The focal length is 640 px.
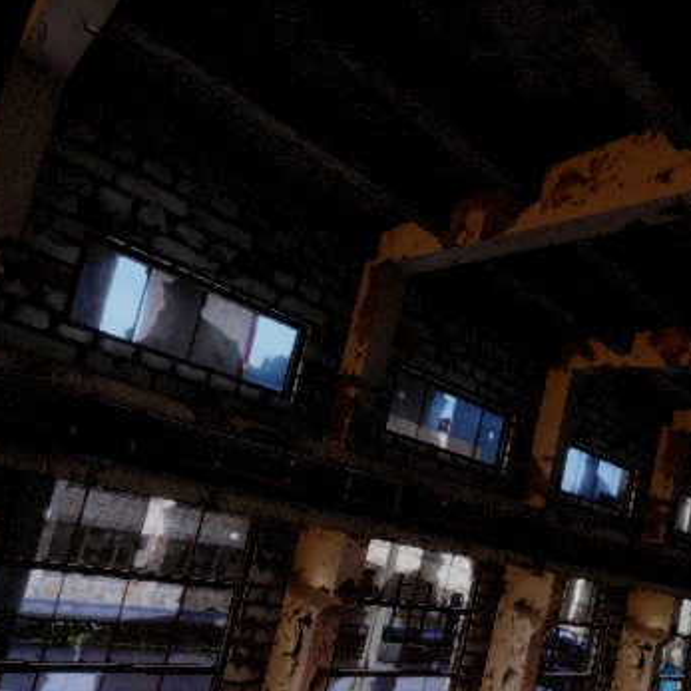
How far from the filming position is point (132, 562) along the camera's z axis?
35.5 meters

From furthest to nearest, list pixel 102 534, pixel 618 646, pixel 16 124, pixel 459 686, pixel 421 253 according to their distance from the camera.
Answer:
pixel 102 534
pixel 618 646
pixel 459 686
pixel 421 253
pixel 16 124

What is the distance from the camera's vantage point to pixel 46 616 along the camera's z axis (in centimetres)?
2205

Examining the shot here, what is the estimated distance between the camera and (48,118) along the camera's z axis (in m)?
6.57

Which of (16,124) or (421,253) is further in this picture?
(421,253)

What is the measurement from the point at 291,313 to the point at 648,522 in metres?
10.0

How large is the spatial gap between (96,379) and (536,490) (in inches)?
307

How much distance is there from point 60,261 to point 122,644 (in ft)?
68.8

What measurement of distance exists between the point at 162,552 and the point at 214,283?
859 inches

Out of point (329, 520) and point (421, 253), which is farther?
point (421, 253)

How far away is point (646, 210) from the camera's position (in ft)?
19.8

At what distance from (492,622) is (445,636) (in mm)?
25672

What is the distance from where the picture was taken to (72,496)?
82.1 ft

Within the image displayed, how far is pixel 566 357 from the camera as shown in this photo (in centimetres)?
1149

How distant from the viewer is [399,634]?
3138 centimetres

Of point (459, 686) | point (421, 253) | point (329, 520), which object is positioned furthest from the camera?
point (459, 686)

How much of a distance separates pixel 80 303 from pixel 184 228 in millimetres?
1570

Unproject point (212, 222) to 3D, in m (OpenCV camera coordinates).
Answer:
(-1.55, -1.38, 8.01)

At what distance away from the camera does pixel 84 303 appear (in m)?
8.04

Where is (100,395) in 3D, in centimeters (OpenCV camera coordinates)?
(-230, 51, 617)

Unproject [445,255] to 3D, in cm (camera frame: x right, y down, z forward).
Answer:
(126, -106, 819)

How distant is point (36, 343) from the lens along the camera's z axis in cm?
678
